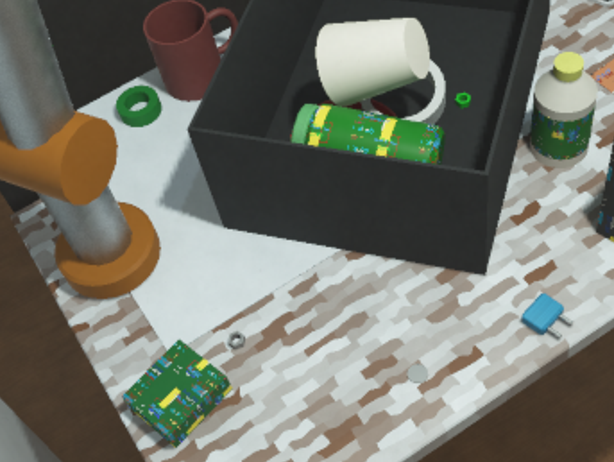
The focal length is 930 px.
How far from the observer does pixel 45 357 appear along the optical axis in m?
1.957

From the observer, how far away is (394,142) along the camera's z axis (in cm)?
94.4

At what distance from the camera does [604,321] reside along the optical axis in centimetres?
93.0

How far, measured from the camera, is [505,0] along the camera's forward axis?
1.183 m

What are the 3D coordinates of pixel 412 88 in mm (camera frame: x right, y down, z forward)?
(130, -174, 1143)

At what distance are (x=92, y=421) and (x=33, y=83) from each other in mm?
1171

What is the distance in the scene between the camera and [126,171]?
113.6cm

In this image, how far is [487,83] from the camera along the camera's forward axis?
1130mm

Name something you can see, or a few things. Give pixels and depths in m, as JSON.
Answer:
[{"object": "bottle", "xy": [562, 113], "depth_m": 0.975}, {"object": "charger", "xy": [545, 316], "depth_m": 0.928}]

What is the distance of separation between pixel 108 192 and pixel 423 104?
39.7 cm

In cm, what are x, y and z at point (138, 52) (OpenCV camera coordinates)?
(-25.5, -27.0, 142.1)

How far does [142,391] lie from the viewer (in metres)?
0.927

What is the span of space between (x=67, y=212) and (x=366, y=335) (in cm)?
32.8

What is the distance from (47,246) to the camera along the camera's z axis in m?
1.089
